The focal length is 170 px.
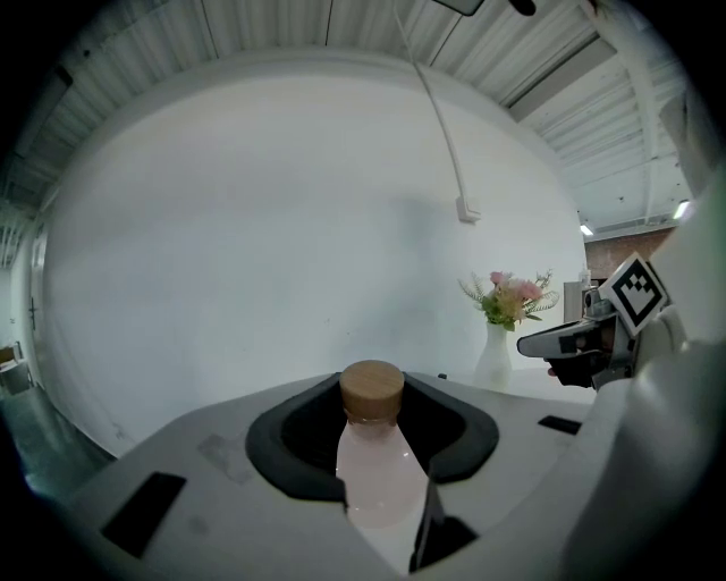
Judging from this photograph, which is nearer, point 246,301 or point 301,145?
point 246,301

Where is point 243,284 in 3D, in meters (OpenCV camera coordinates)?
(-0.326, -0.015, 0.400)

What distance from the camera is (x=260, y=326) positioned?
0.408m

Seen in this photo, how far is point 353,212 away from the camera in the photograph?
47.1 cm

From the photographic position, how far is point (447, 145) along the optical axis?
56.7 cm

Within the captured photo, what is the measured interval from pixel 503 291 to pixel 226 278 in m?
0.679

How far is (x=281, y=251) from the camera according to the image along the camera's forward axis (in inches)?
16.76

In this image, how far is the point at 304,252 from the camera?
1.441 feet

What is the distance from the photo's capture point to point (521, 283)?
0.956ft

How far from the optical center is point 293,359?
0.424 metres

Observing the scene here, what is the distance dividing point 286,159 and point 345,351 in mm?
606

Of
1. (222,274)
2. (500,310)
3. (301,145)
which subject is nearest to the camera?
(500,310)

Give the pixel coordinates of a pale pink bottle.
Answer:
(371, 465)

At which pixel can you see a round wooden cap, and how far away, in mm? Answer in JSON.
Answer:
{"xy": [371, 390], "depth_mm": 77}

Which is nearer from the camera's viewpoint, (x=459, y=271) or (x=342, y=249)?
(x=342, y=249)

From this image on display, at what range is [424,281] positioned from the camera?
516mm

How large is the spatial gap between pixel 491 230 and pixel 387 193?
1.542 ft

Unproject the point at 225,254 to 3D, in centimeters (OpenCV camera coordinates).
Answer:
(-38.5, -9.7, 38.8)

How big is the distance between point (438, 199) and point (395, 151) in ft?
0.760
